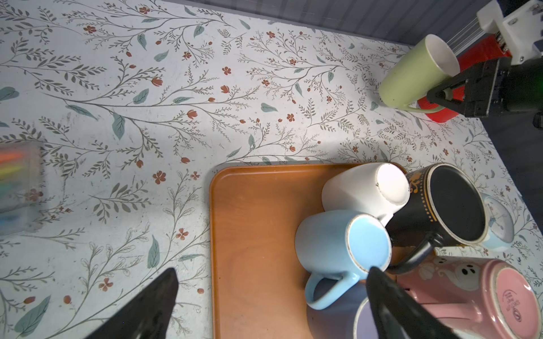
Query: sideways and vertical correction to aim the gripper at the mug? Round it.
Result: 0.25m right and 0.08m up should do it.
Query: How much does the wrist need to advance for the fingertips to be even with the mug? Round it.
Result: About 0.31m, forward only.
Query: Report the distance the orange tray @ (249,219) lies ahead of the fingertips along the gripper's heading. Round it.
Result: 0.15m from the fingertips.
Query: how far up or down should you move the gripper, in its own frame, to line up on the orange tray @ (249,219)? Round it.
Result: It's 0.10m down.
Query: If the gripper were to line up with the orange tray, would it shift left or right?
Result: The answer is left.
